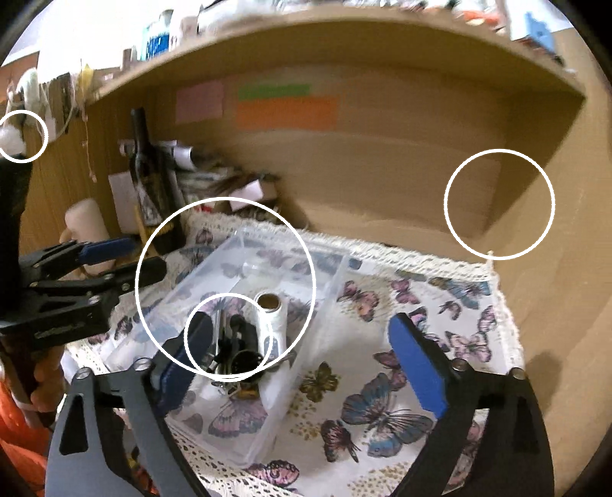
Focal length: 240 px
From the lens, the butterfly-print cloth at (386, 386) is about twenty-one centimetres away.
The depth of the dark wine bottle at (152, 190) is thirty-five centimetres.
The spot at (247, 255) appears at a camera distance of thirty-nine centimetres.
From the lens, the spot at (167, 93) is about forty-one centimetres away.
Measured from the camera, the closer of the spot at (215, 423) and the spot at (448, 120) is the spot at (215, 423).
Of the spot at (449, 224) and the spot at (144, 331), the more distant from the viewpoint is the spot at (449, 224).
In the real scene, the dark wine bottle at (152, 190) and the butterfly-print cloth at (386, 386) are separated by forty-five centimetres, point to point.
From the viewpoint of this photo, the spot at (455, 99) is twenty-six centimetres away.
